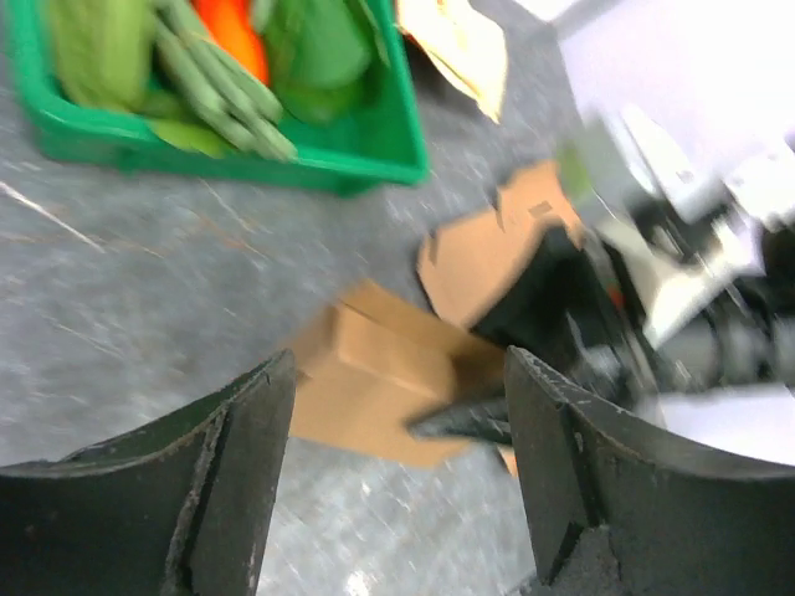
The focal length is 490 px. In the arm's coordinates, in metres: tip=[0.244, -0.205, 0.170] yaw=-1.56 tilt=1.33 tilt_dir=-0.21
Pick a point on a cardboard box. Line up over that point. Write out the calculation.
Cardboard box: at (379, 360)
Going straight down, the gripper lands at: (196, 419)
Error right in the picture ≈ 0.038 m
Error up in the picture ≈ 0.018 m
Picture right, in the arm's axes = (cos(yaw), sin(yaw)) = (cos(-1.56), sin(-1.56)) = (0.011, -1.000)
Picture up, in the arm's axes = (-sin(yaw), cos(yaw)) = (1.000, 0.011)
Move = error right × picture right + error up × picture up = 0.038 × (0.011, -1.000) + 0.018 × (1.000, 0.011) = (0.018, -0.038) m
New position = tip + move = (0.244, -0.205) + (0.018, -0.038) = (0.262, -0.243) m
Distance to move = √(0.018² + (-0.038)²) = 0.042 m
Lined up before moving (within 0.02 m)? 0.042 ≥ 0.02, so no
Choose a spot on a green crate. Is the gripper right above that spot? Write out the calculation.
Green crate: at (374, 145)
Going straight down, the gripper lands at: (196, 419)
Error right in the picture ≈ 0.094 m
Error up in the picture ≈ 0.215 m
Picture right, in the arm's axes = (cos(yaw), sin(yaw)) = (cos(-1.56), sin(-1.56)) = (0.011, -1.000)
Picture up, in the arm's axes = (-sin(yaw), cos(yaw)) = (1.000, 0.011)
Move = error right × picture right + error up × picture up = 0.094 × (0.011, -1.000) + 0.215 × (1.000, 0.011) = (0.216, -0.092) m
New position = tip + move = (0.244, -0.205) + (0.216, -0.092) = (0.460, -0.297) m
Distance to move = √(0.216² + (-0.092)²) = 0.235 m
Lined up (within 0.02 m)? 0.235 ≥ 0.02, so no
